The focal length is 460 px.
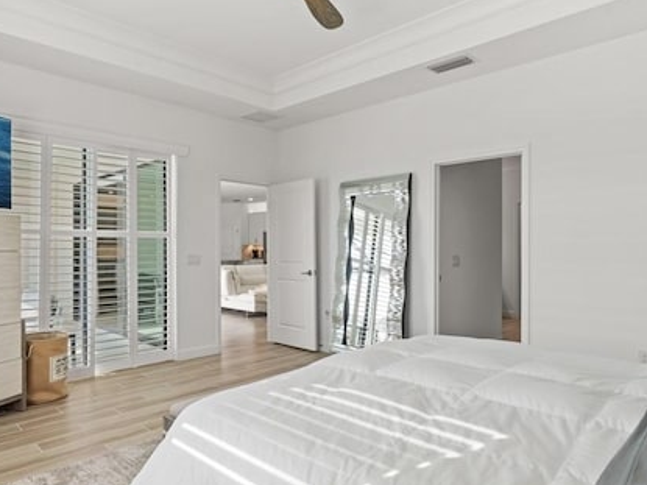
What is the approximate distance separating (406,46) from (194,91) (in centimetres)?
201

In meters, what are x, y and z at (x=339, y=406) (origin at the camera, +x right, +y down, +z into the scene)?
(0.05, 0.53, 1.50)

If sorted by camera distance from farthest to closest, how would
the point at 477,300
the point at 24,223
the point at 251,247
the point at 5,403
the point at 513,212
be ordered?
the point at 251,247 > the point at 513,212 > the point at 477,300 > the point at 24,223 > the point at 5,403

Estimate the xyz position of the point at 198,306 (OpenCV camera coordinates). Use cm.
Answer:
(-139, 70, 506)

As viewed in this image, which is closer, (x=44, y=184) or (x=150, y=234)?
(x=44, y=184)

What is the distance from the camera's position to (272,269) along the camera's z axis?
588 centimetres

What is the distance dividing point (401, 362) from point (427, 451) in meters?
0.84

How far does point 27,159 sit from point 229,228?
8193 millimetres

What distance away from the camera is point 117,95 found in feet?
14.5

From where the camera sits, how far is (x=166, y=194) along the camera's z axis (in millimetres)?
4888

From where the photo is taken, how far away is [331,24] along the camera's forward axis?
2973mm

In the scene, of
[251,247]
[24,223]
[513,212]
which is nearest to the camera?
[24,223]

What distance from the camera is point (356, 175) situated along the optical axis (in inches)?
203

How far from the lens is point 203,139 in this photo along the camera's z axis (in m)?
5.13

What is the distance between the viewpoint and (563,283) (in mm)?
3749

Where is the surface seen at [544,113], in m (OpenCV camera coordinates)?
(1.79, -1.05, 3.85)

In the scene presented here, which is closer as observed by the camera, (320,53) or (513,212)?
(320,53)

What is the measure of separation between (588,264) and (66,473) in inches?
147

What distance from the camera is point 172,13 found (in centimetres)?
347

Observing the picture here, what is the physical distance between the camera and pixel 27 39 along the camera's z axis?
3.29m

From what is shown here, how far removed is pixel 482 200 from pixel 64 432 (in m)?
4.83

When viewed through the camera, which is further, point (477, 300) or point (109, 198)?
point (477, 300)

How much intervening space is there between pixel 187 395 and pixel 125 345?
45.3 inches
